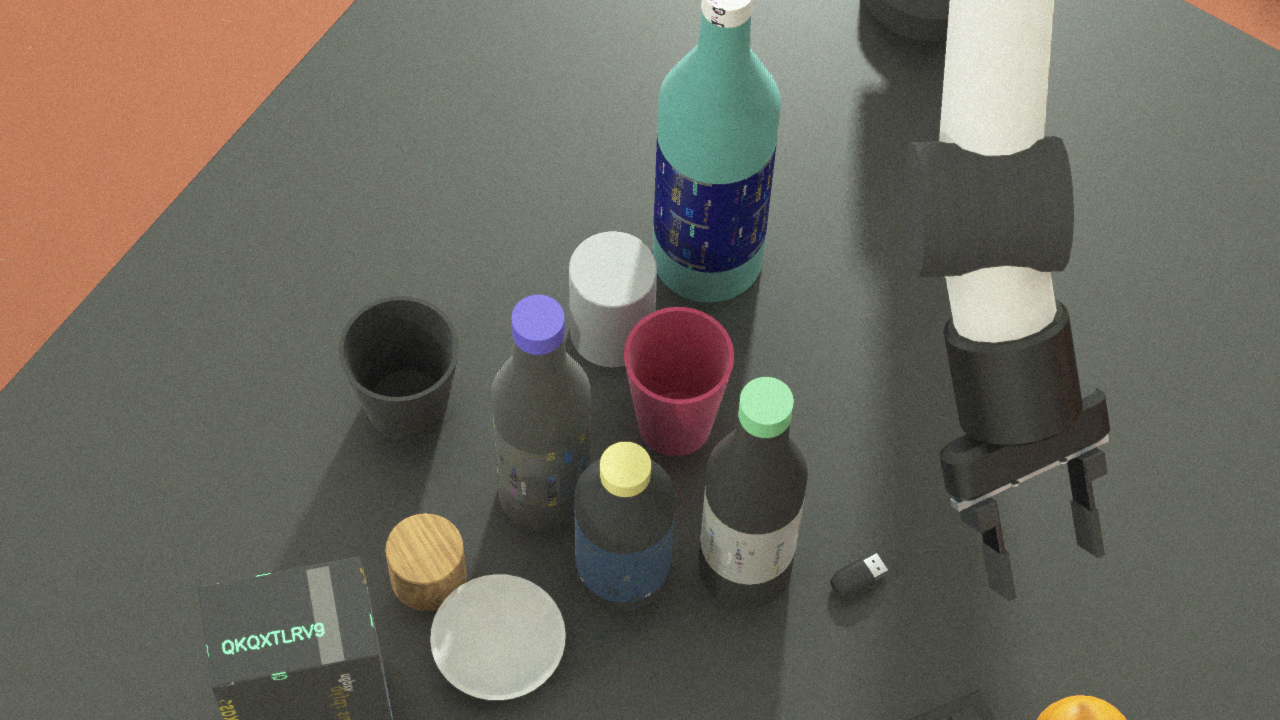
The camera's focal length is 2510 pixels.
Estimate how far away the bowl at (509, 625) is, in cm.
157.1
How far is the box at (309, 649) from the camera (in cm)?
138.0
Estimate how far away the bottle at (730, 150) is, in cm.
156.1
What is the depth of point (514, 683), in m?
1.563
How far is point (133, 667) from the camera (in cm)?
157.1
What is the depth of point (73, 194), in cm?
247.1
